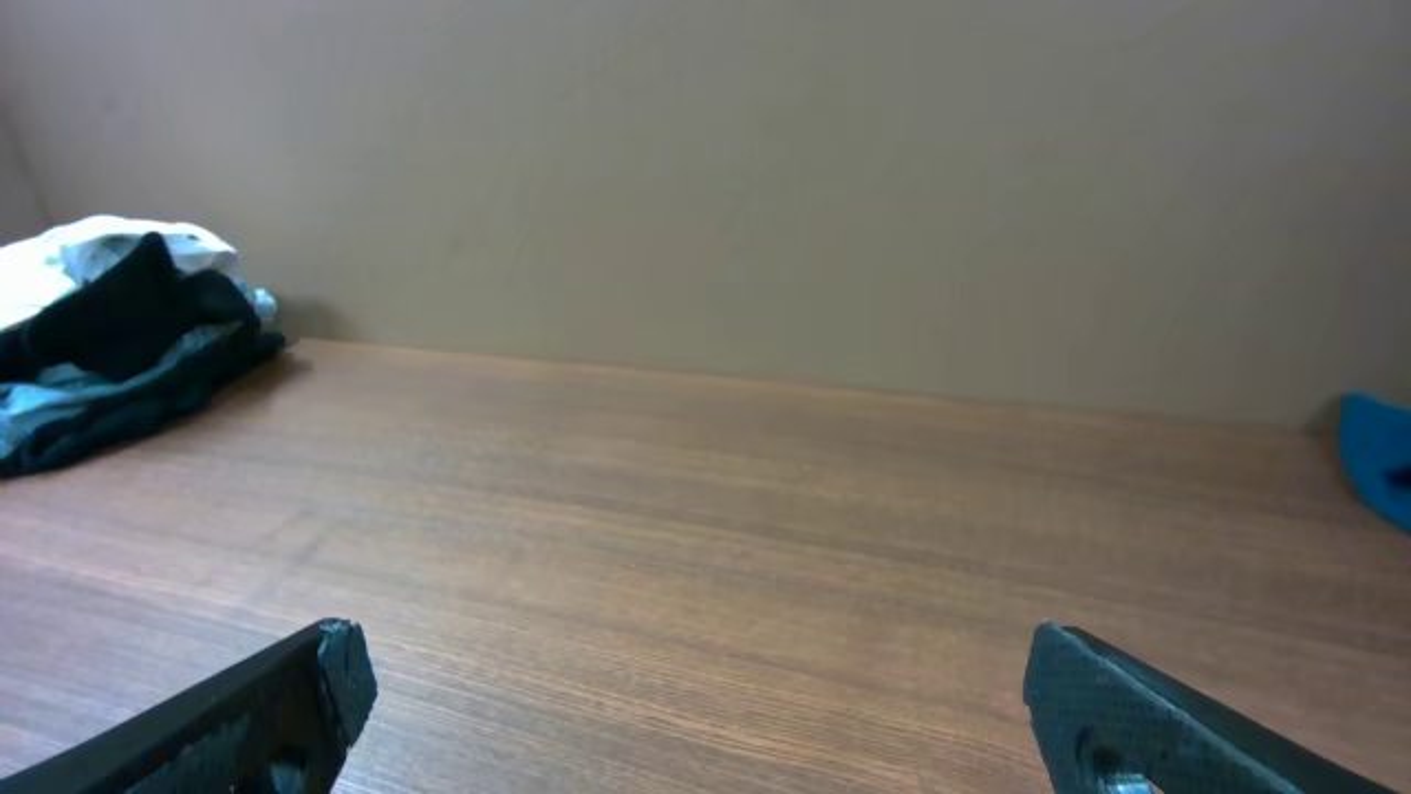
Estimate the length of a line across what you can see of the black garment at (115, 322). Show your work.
Actual span ≈ 7.8 cm
Edge pixels: (97, 281), (138, 371)
Apparent span = √((138 − 97)² + (371 − 281)²) = 99 px
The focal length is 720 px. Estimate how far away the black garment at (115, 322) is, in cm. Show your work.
Distance = focal length × actual span ÷ apparent span = 720 × 7.8 ÷ 99 = 56.7 cm
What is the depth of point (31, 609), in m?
0.397
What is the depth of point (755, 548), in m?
0.426
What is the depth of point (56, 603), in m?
0.400
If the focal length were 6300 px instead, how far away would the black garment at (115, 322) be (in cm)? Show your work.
Distance = focal length × actual span ÷ apparent span = 6300 × 7.8 ÷ 99 = 496.4 cm
